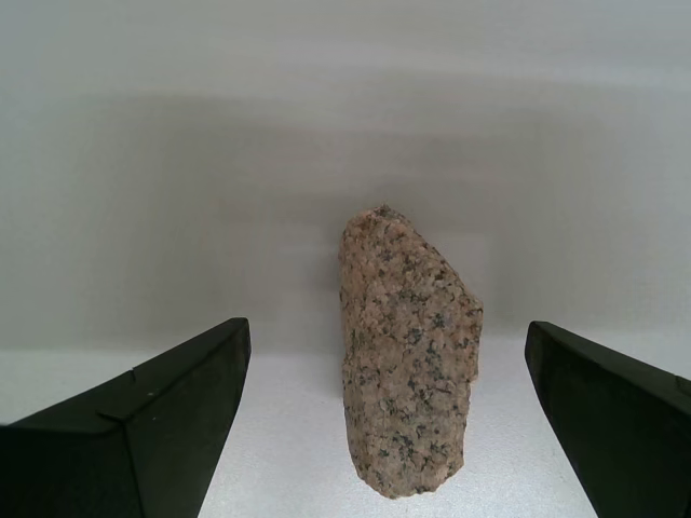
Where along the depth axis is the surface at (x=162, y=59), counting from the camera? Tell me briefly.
Depth: 12.6 cm.
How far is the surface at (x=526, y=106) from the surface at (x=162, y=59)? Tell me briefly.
The distance is about 11.5 cm.
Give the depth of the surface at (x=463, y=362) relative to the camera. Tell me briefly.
It's 9.1 cm away.
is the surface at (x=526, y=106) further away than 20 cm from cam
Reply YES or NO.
NO
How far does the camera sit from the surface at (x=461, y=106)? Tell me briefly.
I'd say 13.3 cm.
